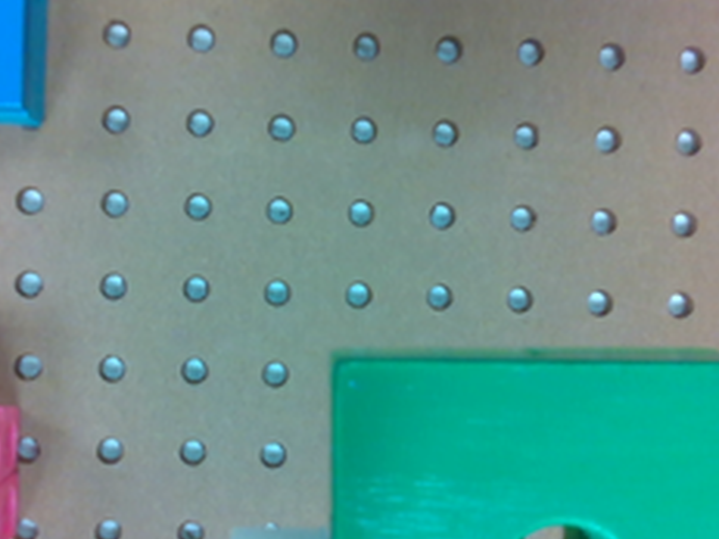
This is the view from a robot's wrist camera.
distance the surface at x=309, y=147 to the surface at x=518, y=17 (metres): 0.076
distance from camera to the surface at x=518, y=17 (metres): 0.302
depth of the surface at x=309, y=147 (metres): 0.296
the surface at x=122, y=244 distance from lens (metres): 0.290
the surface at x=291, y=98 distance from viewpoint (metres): 0.295
